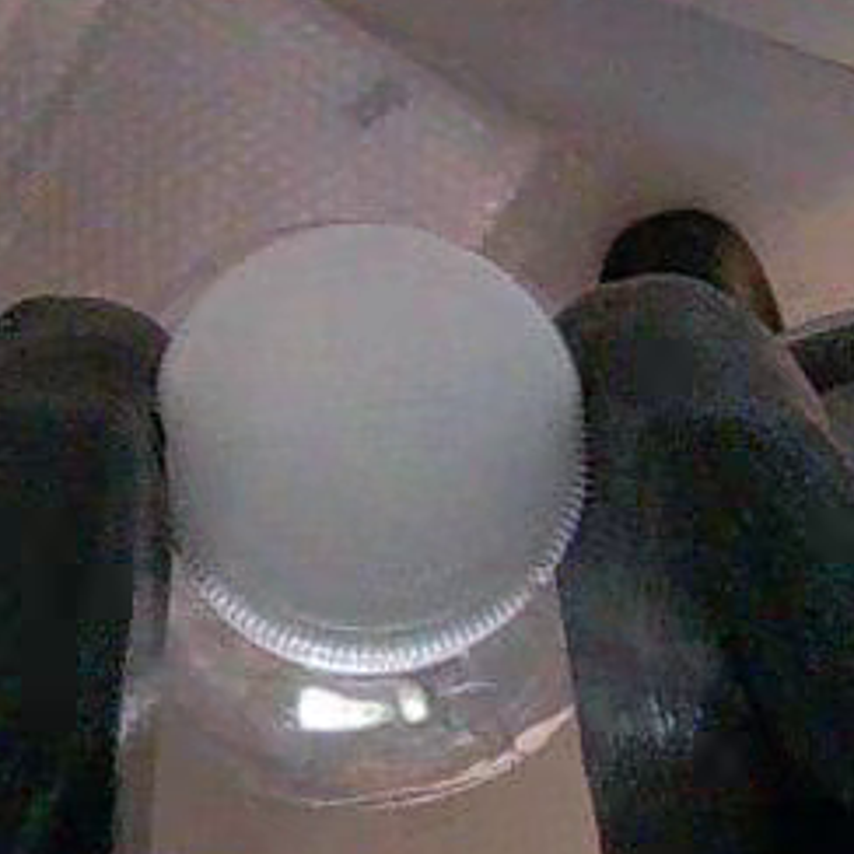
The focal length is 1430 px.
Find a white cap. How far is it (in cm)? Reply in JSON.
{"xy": [365, 386], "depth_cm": 8.8}
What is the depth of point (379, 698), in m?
0.094
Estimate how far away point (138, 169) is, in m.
0.628
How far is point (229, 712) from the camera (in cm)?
10.2
